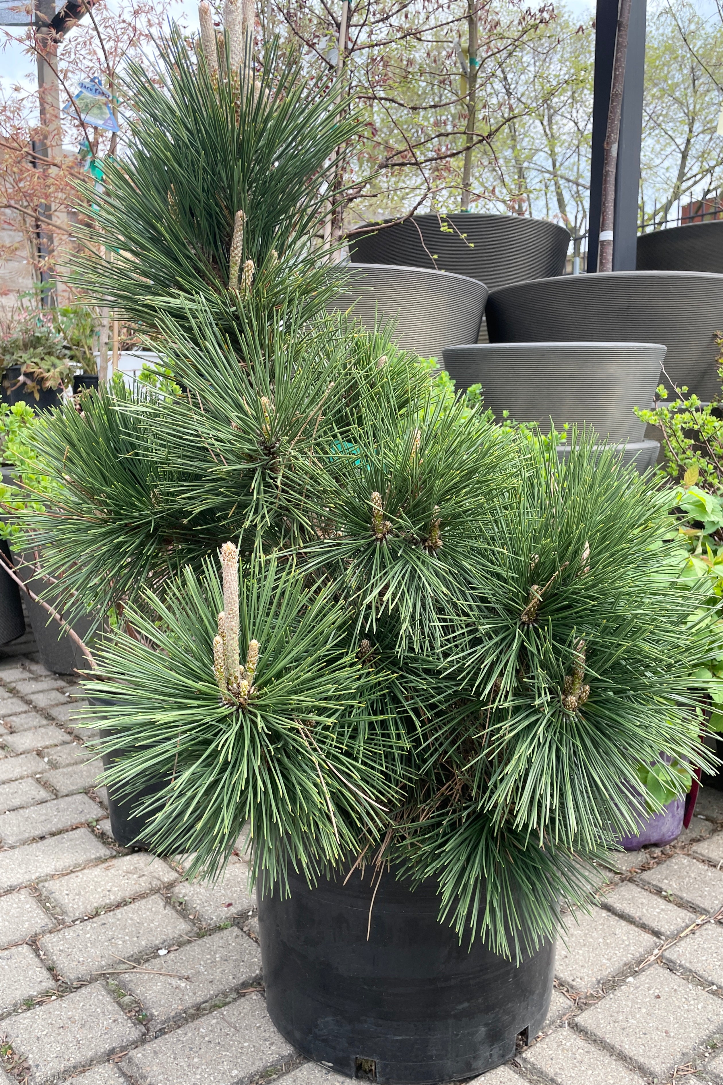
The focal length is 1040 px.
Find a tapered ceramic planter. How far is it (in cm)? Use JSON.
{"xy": [468, 246], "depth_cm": 265.2}
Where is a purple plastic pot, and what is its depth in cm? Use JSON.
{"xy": [658, 827], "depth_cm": 187.5}
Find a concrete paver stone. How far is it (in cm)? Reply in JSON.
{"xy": [114, 939], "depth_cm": 168.2}
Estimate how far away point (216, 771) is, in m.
1.054
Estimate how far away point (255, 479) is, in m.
1.144
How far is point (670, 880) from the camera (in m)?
1.813
